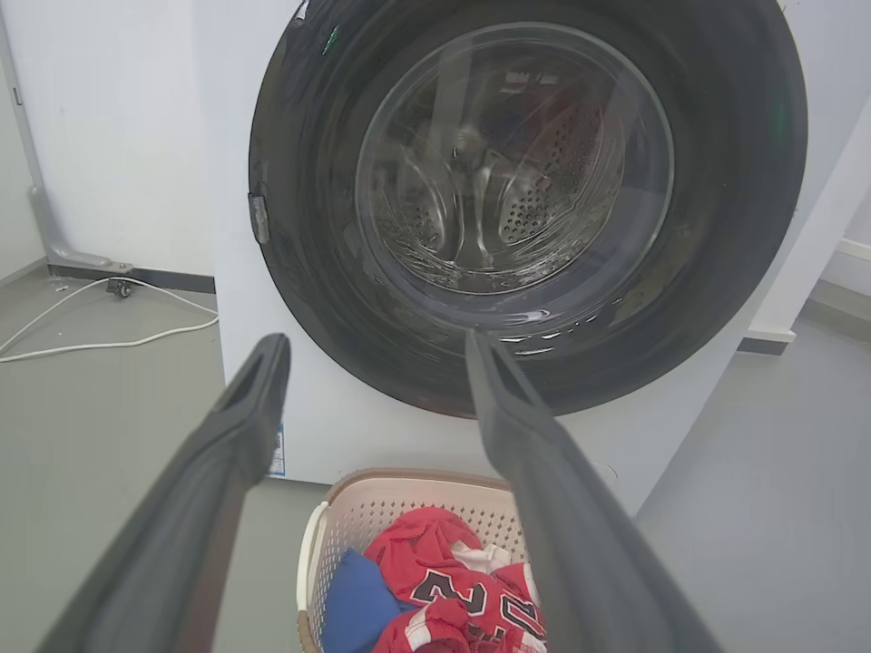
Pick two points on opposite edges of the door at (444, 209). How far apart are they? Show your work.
Actual span: about 49.4 cm
Edges: (249, 209), (794, 209)
Span in the image = 794 - 249 = 545 px
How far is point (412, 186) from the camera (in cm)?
48.3
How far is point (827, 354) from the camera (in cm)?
123.3
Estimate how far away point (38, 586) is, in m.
0.54
